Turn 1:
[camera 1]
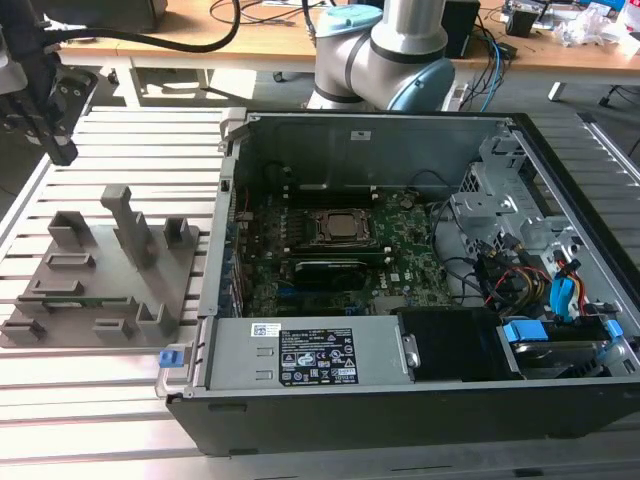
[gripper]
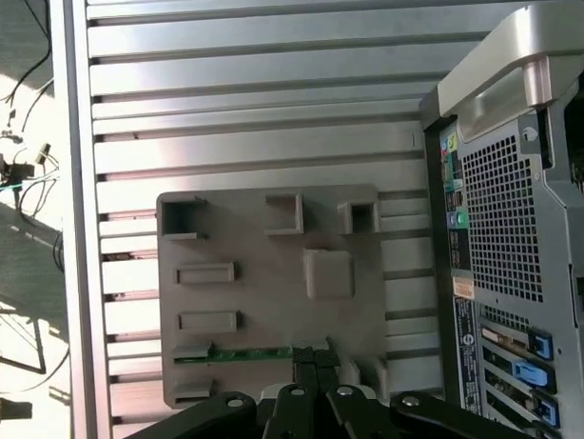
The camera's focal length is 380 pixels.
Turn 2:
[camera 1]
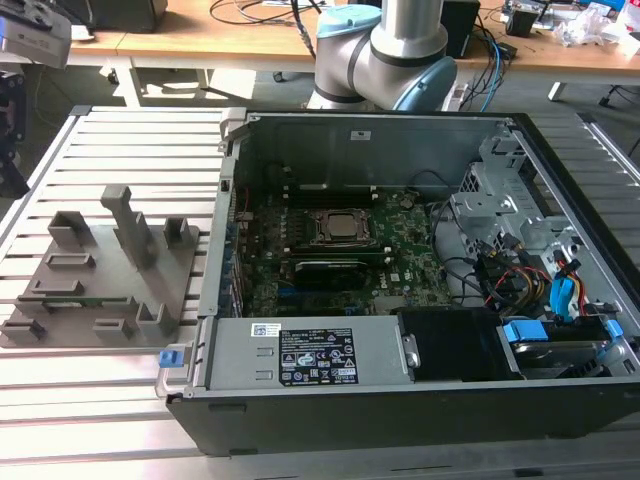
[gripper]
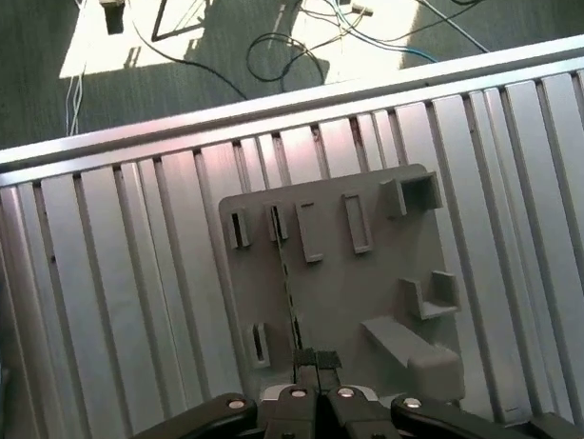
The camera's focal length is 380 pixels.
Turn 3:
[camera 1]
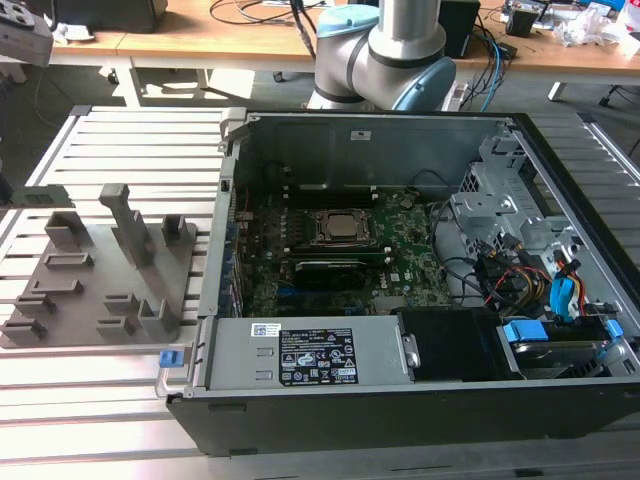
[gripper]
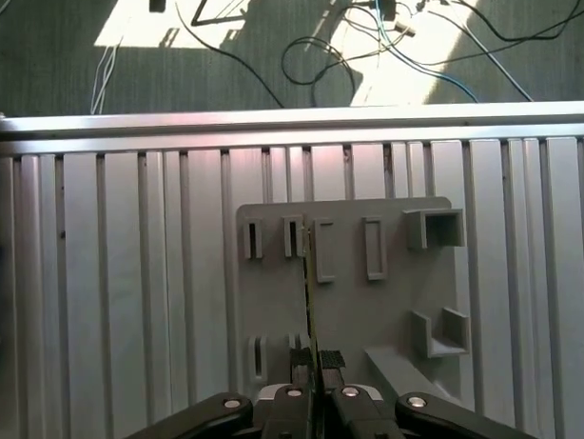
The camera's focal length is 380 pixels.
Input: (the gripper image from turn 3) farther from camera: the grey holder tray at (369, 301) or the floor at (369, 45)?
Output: the floor
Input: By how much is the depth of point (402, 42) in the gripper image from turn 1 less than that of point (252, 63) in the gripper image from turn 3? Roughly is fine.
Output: 83 cm
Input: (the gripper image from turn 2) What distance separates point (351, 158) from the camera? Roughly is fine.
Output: 38 cm
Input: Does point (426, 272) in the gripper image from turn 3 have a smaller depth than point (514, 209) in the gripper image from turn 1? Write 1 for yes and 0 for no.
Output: 0
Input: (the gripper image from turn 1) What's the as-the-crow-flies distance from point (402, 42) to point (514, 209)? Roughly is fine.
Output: 22 cm
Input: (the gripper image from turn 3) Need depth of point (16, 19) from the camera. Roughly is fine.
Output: 121 cm
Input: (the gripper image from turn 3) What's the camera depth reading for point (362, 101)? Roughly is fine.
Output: 123 cm
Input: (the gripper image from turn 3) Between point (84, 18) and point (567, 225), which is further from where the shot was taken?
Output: point (84, 18)
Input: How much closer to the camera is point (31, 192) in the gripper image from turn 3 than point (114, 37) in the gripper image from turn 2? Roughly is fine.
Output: 85 cm
